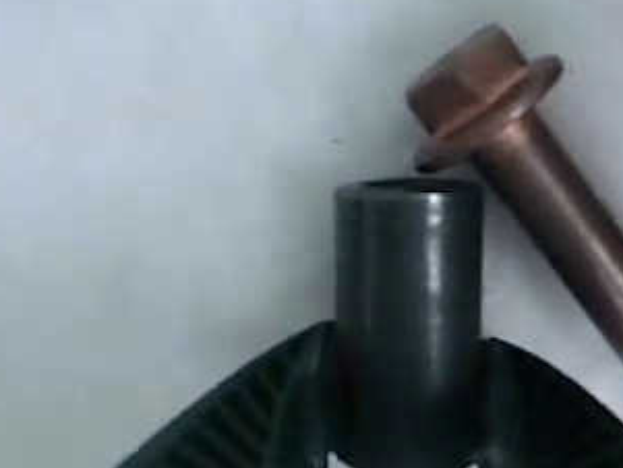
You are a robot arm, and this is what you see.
I want to know how far the sleeve at (408,282) is from the camera.
Answer: Approximately 4.1 in.
From the sleeve at (408,282), how far is point (601,239)?
Answer: Looks like 0.9 in.
How far does the camera sit from point (601,239)?
Answer: It's 4.1 in away.
Distance of point (265,456) from the lens?
Answer: The depth is 4.0 in.
I want to know how far point (96,119) is from the camera.
Answer: Roughly 4.6 in.
In this picture, how far from the camera is point (472,106)?
Answer: Around 3.9 in.
Quick sanity check: point (539,444) more than 2 in out from the camera?
Answer: yes
Camera-to-point (365,129) range?
Answer: Its depth is about 4.5 in.
